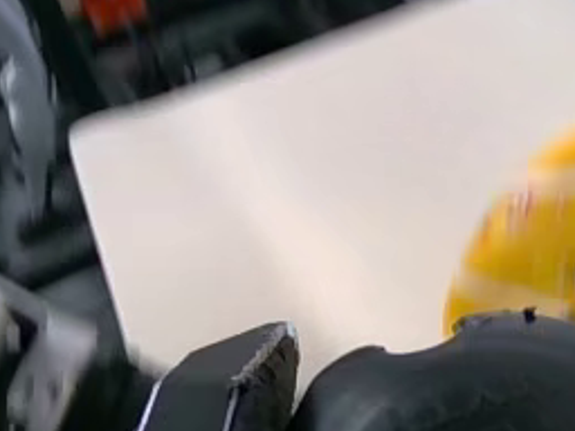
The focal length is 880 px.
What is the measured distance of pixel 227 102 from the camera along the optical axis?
0.800m

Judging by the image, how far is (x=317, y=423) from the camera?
80 mm

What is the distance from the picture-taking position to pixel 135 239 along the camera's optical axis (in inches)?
26.00

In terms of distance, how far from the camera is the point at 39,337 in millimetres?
341

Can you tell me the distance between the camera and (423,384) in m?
0.078

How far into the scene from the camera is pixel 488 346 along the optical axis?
8.2 centimetres

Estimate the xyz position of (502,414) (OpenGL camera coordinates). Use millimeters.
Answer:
(18, -17, -72)

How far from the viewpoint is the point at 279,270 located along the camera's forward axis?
0.584 metres

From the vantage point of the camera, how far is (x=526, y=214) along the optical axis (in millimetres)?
361

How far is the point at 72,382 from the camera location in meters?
0.333

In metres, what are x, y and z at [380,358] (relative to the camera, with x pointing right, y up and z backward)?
(0.009, -0.014, -0.086)
